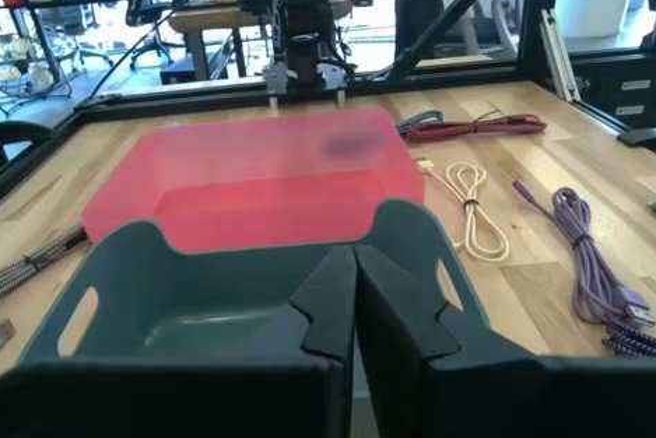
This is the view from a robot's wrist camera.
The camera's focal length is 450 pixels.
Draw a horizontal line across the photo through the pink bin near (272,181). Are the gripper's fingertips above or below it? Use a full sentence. The gripper's fingertips appear below the pink bin near (272,181) in the photo.
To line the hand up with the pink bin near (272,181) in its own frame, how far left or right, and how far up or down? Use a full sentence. To line the gripper up with the pink bin near (272,181) in its own frame, it should move 5.8 cm left and 10.7 cm down.
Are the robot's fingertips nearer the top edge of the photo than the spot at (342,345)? Yes.
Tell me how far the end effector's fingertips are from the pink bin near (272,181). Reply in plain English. Straight-line range from the fingertips to the pink bin: 40.2 cm.
